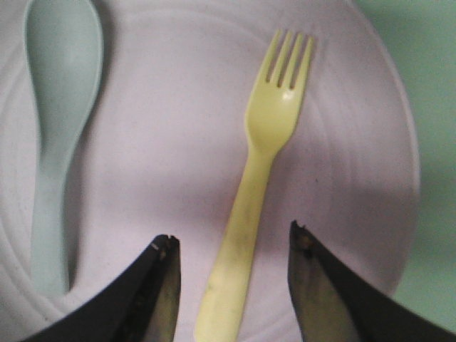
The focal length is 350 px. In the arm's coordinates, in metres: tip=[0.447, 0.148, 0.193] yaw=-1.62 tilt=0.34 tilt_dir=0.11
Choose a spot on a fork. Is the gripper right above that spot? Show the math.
Fork: at (254, 186)
Where the gripper would land: (240, 224)
Error right in the image: about 0.007 m
Error up in the image: about 0.018 m
Image right, in the arm's axes = (cos(yaw), sin(yaw)) = (cos(-1.62), sin(-1.62)) = (-0.049, -0.999)
Image up, in the arm's axes = (-sin(yaw), cos(yaw)) = (0.999, -0.049)
Move = error right * image right + error up * image up = 0.007 * (-0.049, -0.999) + 0.018 * (0.999, -0.049) = (0.018, -0.008) m
New position = tip + move = (0.447, 0.148) + (0.018, -0.008) = (0.465, 0.140) m
Distance to move = sqrt(0.018^2 + (-0.008)^2) = 0.01970 m
Lined up (within 0.02 m)? 0.01970 < 0.02, so yes
